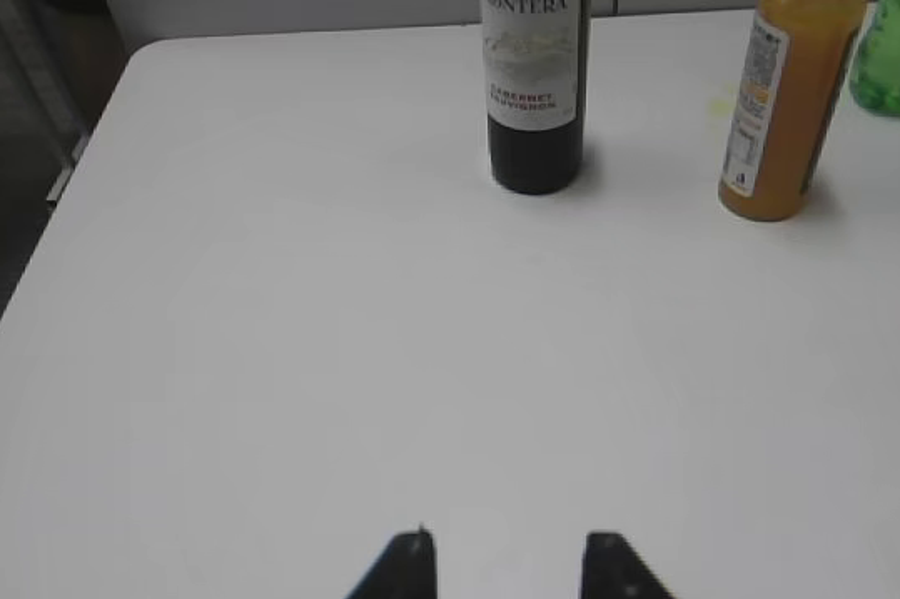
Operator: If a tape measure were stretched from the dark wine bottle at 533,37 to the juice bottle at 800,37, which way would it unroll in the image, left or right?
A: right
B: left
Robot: A
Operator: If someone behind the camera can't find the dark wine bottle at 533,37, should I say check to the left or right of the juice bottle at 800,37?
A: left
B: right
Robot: A
